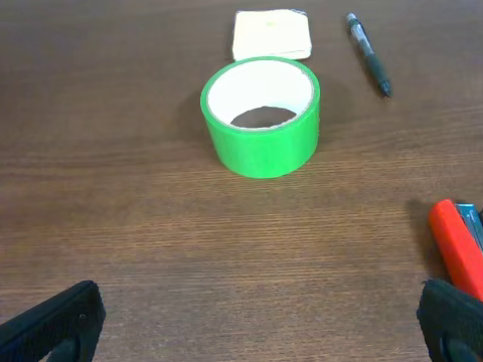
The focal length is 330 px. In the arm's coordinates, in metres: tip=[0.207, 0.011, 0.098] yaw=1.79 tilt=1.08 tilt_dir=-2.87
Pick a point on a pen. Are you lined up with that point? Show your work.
Pen: at (355, 24)
Going straight down, the gripper lands at: (284, 354)
Gap right in the picture ≈ 0.087 m
Gap up in the picture ≈ 0.318 m
Picture right, in the arm's axes = (cos(yaw), sin(yaw)) = (cos(1.79), sin(1.79)) = (-0.217, 0.976)
Picture up, in the arm's axes = (-sin(yaw), cos(yaw)) = (-0.976, -0.217)
Move = gap right * picture right + gap up * picture up = 0.087 * (-0.217, 0.976) + 0.318 * (-0.976, -0.217) = (-0.329, 0.016) m
Goal = tip + move = (0.207, 0.011) + (-0.329, 0.016) = (-0.122, 0.027) m
Distance to move = sqrt((-0.329)^2 + 0.016^2) = 0.329 m
Lined up (within 0.02 m)? 0.329 >= 0.02, so no
